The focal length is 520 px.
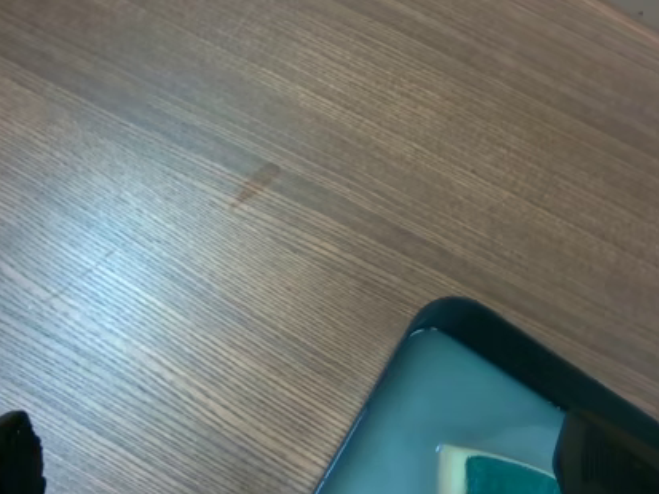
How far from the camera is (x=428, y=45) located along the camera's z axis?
0.346 m

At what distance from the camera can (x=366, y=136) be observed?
315mm

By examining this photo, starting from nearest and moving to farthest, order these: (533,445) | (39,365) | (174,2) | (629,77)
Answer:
(39,365) → (533,445) → (174,2) → (629,77)

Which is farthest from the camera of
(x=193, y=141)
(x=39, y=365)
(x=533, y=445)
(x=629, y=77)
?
(x=629, y=77)

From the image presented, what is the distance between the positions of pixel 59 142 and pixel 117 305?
3.98 inches

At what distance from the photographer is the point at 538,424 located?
271mm

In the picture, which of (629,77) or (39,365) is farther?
(629,77)

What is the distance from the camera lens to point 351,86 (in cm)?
32.6

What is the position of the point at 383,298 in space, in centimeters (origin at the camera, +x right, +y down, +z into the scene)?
(2.9, 2.8, 28.4)

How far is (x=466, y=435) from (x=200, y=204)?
18.6cm

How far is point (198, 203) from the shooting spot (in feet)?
0.934

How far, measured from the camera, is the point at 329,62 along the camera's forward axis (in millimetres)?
329

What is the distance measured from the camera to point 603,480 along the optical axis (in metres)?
0.083

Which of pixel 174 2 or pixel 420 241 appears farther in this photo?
pixel 174 2

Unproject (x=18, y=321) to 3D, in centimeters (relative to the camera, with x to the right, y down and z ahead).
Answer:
(-15.6, 3.7, 24.9)

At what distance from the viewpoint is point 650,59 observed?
372 millimetres

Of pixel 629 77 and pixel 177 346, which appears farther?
pixel 629 77

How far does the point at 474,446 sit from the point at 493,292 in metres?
0.084

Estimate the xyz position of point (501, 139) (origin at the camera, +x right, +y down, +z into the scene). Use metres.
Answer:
(0.107, -0.067, 0.331)

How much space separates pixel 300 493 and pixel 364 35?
0.275 metres

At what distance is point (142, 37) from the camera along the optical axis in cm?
31.3

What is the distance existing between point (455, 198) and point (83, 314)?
0.709ft

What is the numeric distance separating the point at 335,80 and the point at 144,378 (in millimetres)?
208
